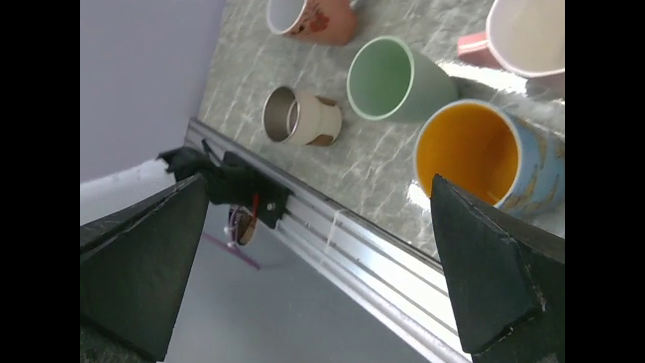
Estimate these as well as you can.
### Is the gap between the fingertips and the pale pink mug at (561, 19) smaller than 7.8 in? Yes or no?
No.

